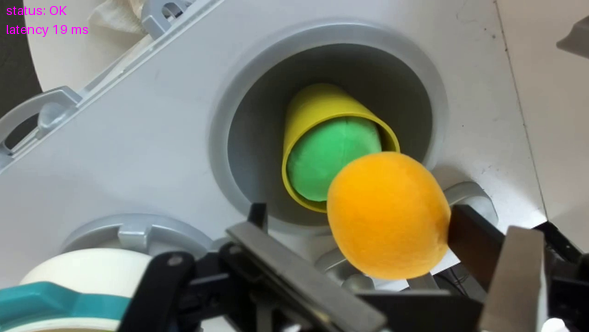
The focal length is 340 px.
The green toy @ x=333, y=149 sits one hundred ninety-seven millimetres from the camera.
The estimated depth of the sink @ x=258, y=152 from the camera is two hundred twenty-eight millimetres.
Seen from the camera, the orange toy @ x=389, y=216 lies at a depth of one hundred forty-one millimetres.
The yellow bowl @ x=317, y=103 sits two hundred three millimetres from the camera.
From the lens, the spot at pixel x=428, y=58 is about two hundred five millimetres away.
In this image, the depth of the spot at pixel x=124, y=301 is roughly one hundred ninety-three millimetres.
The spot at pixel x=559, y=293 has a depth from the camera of eighty-six millimetres.
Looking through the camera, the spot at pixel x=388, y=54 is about two hundred millimetres away.
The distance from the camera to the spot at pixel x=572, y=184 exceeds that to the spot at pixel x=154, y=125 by sixty-six millimetres.
